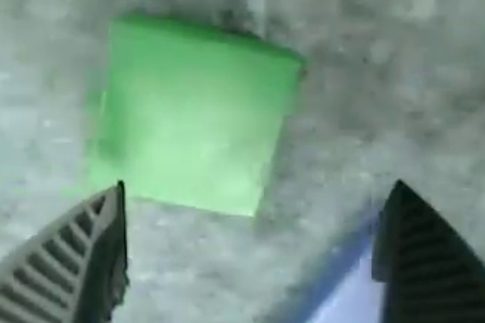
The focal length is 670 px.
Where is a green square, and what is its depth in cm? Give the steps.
Location: (196, 103)
Edge pixels: (101, 96), (278, 135)
Span in pixels = √((278 - 101)² + (135 - 96)²) = 181 px
True span ≈ 3.5 cm
Depth = focal length · true span / span in pixels = 670 · 3.5 / 181 = 13.0 cm
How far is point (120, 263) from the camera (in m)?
0.12
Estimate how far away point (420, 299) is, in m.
0.10
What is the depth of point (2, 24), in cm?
13.2
